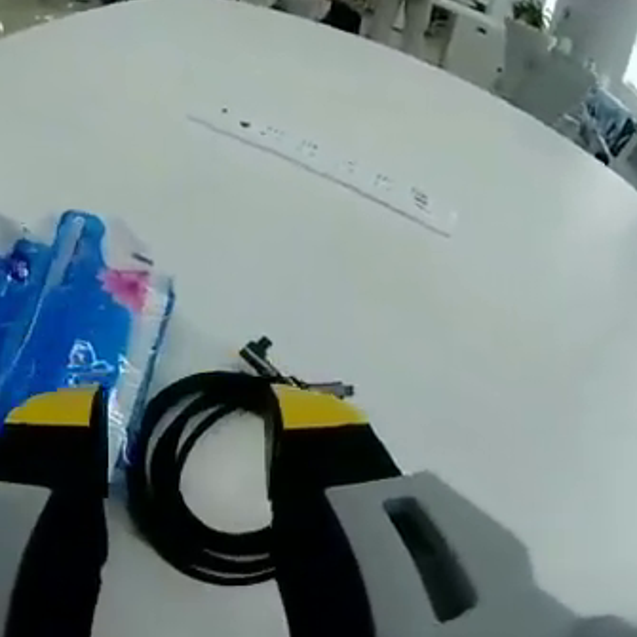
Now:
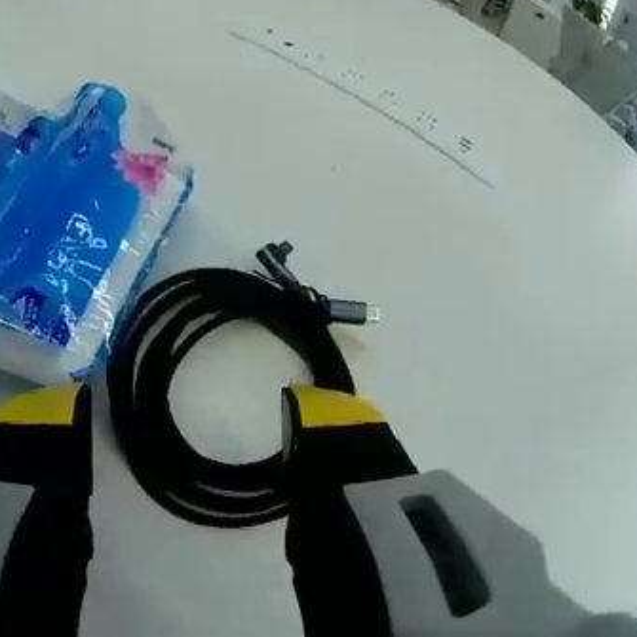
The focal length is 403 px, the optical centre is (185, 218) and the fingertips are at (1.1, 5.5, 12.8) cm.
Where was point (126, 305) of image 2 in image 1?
[134, 419]
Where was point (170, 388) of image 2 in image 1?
[177, 477]
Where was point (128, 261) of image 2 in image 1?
[129, 379]
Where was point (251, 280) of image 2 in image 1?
[239, 377]
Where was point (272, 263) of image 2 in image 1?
[255, 359]
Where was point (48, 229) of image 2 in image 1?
[54, 357]
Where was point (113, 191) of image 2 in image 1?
[105, 313]
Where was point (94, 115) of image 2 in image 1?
[79, 246]
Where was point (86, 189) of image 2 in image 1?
[80, 314]
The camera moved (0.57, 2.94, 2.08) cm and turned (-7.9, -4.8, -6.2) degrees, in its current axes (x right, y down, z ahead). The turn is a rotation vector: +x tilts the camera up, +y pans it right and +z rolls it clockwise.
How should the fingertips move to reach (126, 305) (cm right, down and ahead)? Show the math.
Same point in image 1: (134, 419)
Lens distortion: too large to triangulate
Depth by eye ≈ 15.6 cm
Right of the camera = (x − centre x) × depth ÷ focal length = (126 − 185) × 15.6 ÷ 403 = -2.3 cm
Down from the camera = (y − centre y) × depth ÷ focal length = (305 − 218) × 15.6 ÷ 403 = 3.4 cm
From the fingertips = (right, down, depth) − fingertips = (-2.3, 3.4, 15.6) − (1.1, 5.5, 12.8) = (-3.4, -2.1, 2.8) cm
If I closed now, would that point be between the fingertips? no
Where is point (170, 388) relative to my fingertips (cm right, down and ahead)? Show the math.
Same point in image 1: (177, 477)
Lens distortion: too large to triangulate
Depth by eye ≈ 16.0 cm
Right of the camera ≈ -0.6 cm
Down from the camera ≈ 7.2 cm
From the fingertips = (right, down, depth) − fingertips = (-0.6, 7.2, 16.0) − (1.1, 5.5, 12.8) = (-1.7, 1.7, 3.2) cm
If I closed now, would that point be between the fingertips? no
